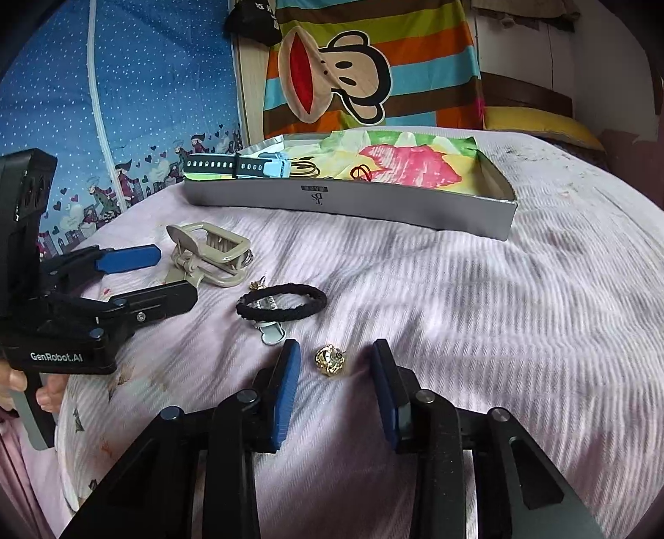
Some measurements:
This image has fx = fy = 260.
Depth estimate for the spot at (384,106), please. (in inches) 49.6in
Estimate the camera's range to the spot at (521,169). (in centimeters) 28.0cm
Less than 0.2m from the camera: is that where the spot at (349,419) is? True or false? true
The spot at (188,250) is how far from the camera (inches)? 5.9in
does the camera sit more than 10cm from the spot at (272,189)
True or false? true
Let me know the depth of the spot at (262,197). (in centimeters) 23.2cm
